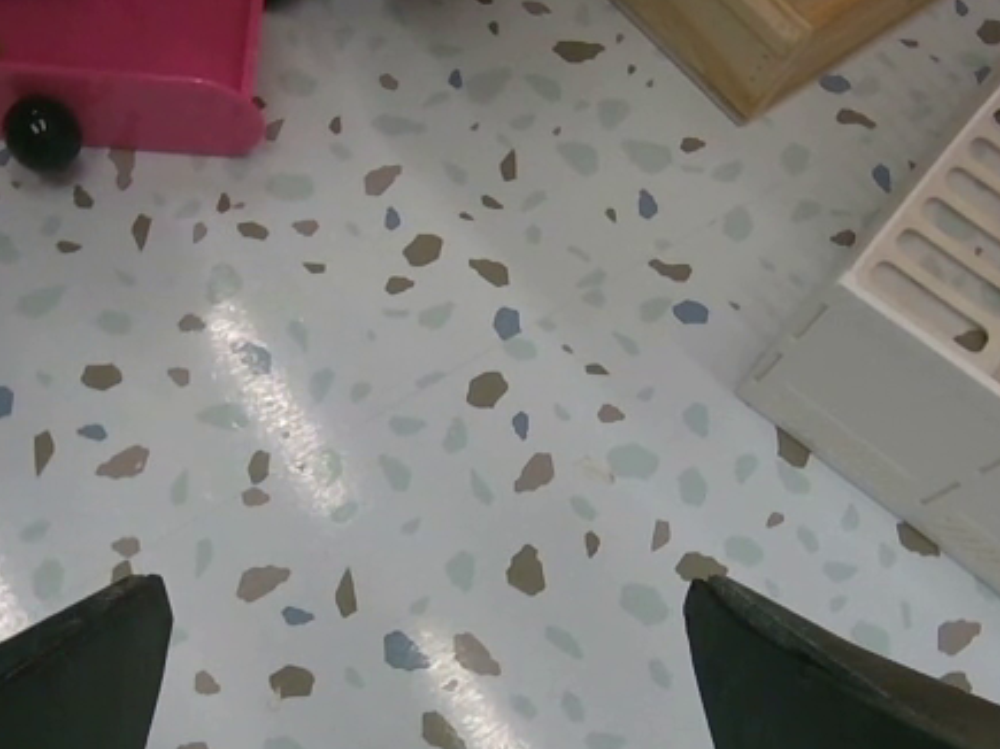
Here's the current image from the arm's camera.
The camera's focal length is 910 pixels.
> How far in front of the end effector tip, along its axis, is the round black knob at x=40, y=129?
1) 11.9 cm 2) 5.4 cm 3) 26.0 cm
3)
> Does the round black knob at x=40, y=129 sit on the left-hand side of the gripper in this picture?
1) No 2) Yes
2)
